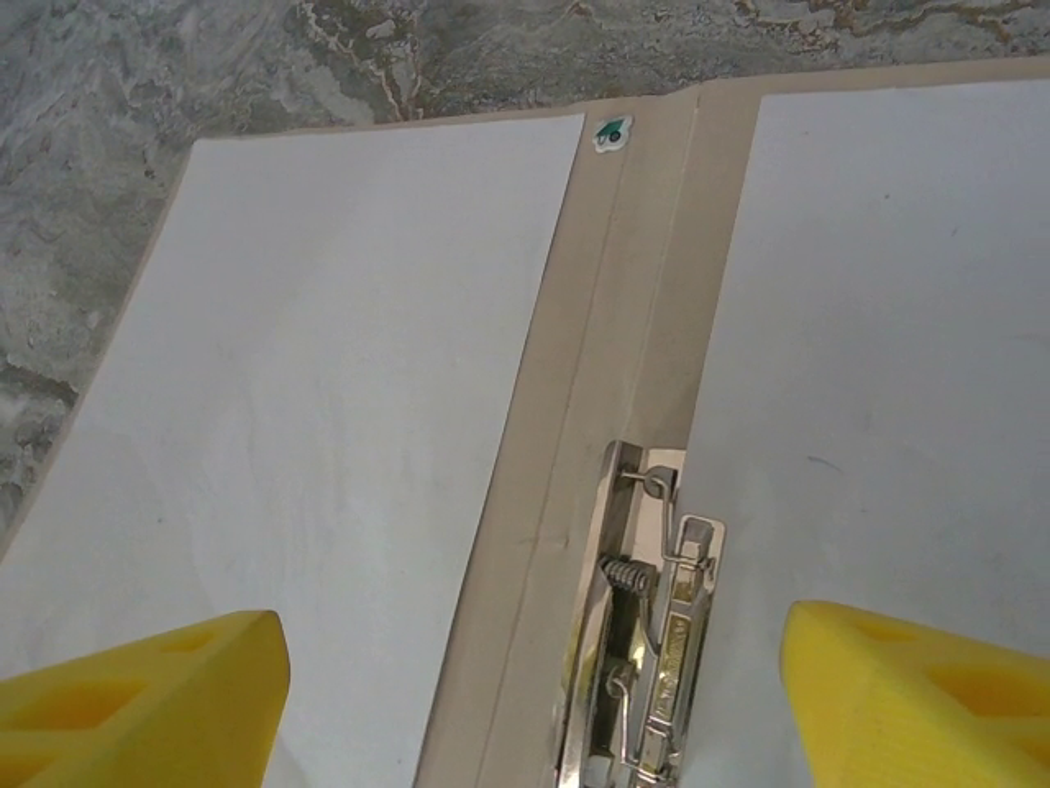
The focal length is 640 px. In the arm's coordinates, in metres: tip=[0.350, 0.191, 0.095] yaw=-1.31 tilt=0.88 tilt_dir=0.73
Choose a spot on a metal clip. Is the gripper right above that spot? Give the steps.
Metal clip: pixel (643, 657)
Going straight down, the gripper lands at: (683, 621)
Offset right in the picture ≈ -0.012 m
Offset up in the picture ≈ -0.008 m
Picture right, in the arm's axes = (cos(yaw), sin(yaw)) = (cos(-1.31), sin(-1.31)) = (0.258, -0.966)
Picture up, in the arm's axes = (-sin(yaw), cos(yaw)) = (0.966, 0.258)
Move = offset right * picture right + offset up * picture up = -0.012 * (0.258, -0.966) + (-0.008) * (0.966, 0.258) = (-0.011, 0.010) m
Goal = tip + move = (0.350, 0.191) + (-0.011, 0.010) = (0.339, 0.201) m
Distance to move = sqrt((-0.011)^2 + 0.010^2) = 0.015 m
Lined up (within 0.02 m)? 0.015 < 0.02, so yes
